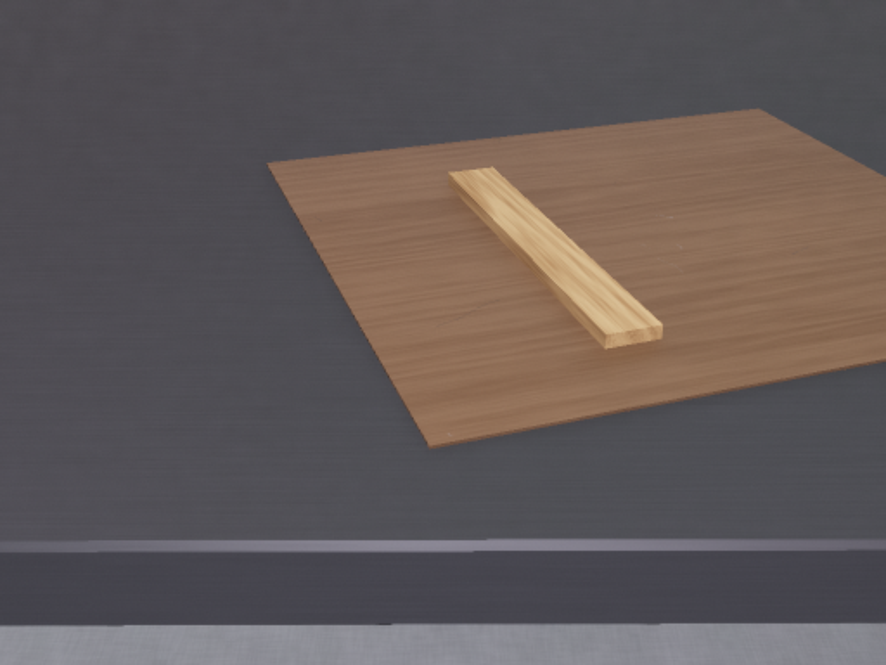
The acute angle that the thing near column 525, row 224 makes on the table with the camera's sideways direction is 70°.
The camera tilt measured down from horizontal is 29°.
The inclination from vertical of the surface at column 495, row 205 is 89°.
